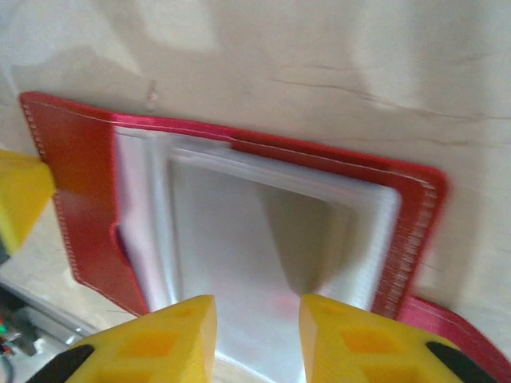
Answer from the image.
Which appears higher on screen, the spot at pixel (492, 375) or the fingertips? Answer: the fingertips
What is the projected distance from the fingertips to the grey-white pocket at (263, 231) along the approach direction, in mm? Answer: ~10 mm
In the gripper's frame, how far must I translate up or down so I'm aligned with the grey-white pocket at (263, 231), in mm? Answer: up: 21 mm
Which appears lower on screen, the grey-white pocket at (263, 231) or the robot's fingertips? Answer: the robot's fingertips
